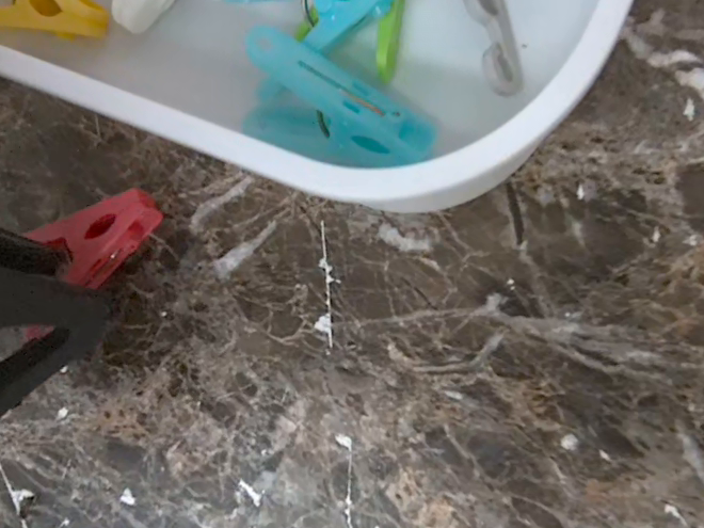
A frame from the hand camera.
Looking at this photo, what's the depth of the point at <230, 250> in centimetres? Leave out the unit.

21.8

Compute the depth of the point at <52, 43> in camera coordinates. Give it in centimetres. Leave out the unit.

23.7

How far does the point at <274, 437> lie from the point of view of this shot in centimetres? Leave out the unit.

20.7

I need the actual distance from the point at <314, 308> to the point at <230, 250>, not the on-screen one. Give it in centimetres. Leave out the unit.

3.2

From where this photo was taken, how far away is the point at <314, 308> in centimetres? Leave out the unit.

21.0

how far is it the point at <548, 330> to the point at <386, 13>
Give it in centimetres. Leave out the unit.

9.2

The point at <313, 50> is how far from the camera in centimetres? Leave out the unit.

19.7

